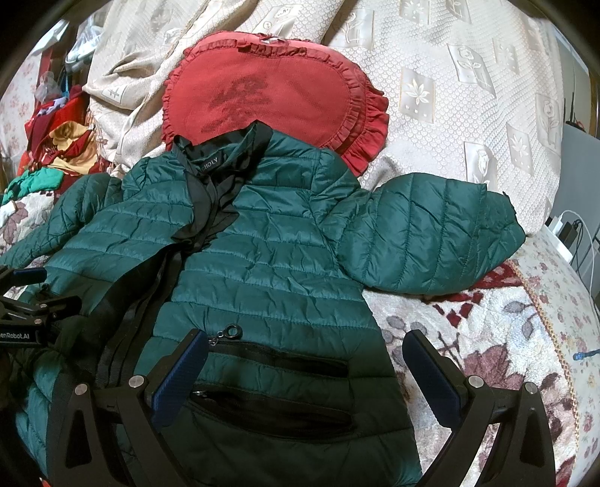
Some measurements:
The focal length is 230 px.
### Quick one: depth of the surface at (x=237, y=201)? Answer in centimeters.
40.4 centimeters.

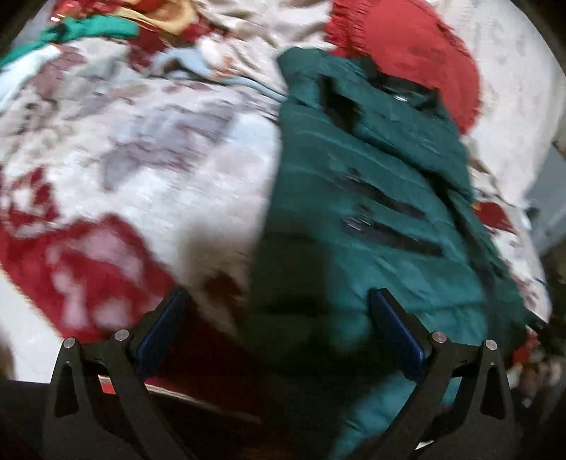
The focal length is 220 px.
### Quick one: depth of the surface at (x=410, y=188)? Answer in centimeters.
20.4 centimeters.

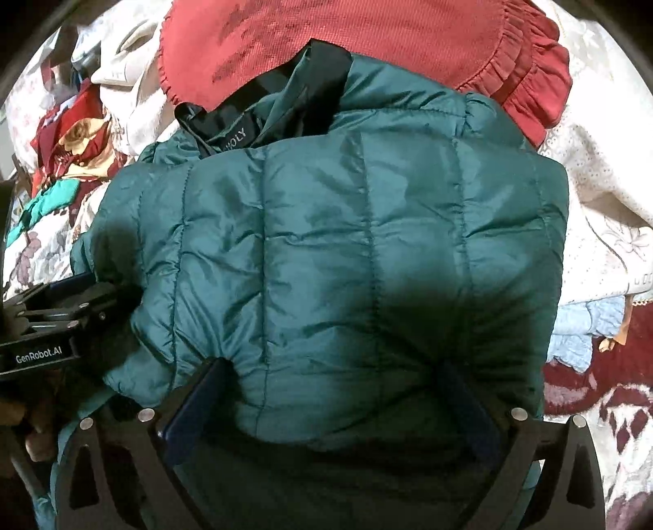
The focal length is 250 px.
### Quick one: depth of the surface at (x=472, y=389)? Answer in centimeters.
7.2 centimeters.

